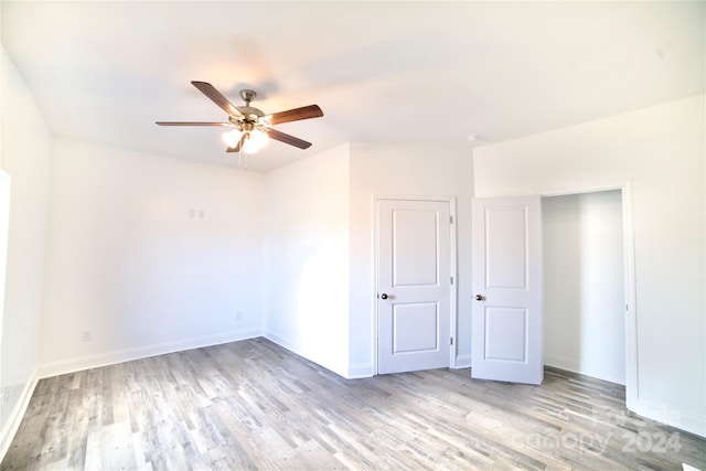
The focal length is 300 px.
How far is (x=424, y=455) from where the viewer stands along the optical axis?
2201 mm

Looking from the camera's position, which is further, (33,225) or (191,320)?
(191,320)

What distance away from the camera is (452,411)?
9.09 feet

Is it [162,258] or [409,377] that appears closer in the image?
[409,377]

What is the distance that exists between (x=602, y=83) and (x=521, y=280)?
2.03 metres

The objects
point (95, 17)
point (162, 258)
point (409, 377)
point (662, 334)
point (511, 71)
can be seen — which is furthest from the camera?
point (162, 258)

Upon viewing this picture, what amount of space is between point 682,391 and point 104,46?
498 centimetres

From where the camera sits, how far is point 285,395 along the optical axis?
10.2 ft

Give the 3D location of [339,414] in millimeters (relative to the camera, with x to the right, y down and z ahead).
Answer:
(-126, 1631, 2746)

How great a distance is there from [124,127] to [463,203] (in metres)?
3.98

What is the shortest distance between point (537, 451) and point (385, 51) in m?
3.01

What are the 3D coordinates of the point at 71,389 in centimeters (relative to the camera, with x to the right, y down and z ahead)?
(-295, 162, 315)

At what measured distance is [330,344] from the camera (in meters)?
3.82

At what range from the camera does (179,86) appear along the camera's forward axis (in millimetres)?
2311

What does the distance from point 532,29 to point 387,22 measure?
0.82 m

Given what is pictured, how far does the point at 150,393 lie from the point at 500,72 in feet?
14.1

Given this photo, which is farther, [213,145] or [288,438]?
[213,145]

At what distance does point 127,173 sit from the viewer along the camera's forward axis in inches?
158

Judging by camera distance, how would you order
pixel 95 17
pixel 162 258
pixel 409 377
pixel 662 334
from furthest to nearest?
pixel 162 258 → pixel 409 377 → pixel 662 334 → pixel 95 17

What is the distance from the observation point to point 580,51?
188cm

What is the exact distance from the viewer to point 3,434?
2203 millimetres

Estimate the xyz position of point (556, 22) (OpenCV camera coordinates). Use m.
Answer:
(1.11, -1.16, 1.64)

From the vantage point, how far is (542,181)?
133 inches
